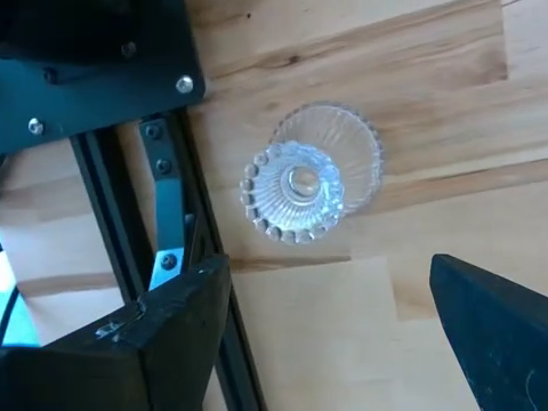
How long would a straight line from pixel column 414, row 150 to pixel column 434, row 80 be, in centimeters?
Approx. 3.9 centimeters

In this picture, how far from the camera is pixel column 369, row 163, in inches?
Approx. 8.5 inches

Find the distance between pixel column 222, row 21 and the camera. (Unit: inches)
Approx. 8.5 inches

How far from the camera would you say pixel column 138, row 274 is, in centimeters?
Approx. 25.2 centimeters

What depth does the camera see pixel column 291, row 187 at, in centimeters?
Approx. 13.9 centimeters

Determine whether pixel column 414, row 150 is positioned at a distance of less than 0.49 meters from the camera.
Yes

